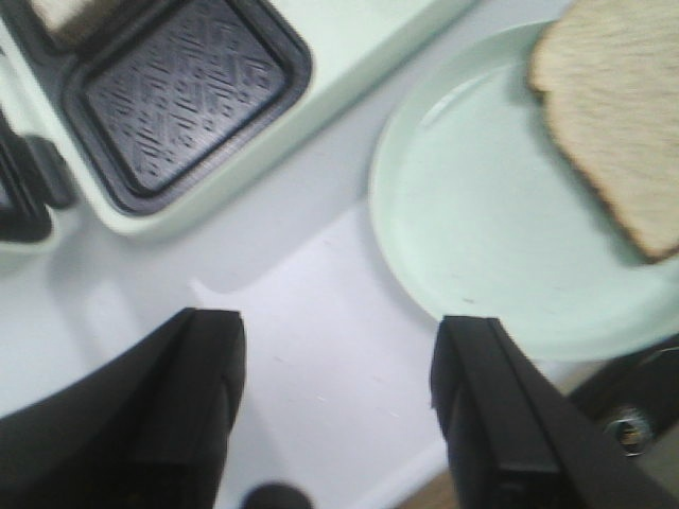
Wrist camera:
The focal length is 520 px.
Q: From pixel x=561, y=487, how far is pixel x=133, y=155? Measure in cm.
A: Somewhere around 27.9 cm.
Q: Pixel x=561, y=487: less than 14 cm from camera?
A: Yes
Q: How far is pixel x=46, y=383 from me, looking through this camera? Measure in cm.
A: 33.9 cm, roughly.
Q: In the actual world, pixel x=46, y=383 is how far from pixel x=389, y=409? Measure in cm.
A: 22.4 cm
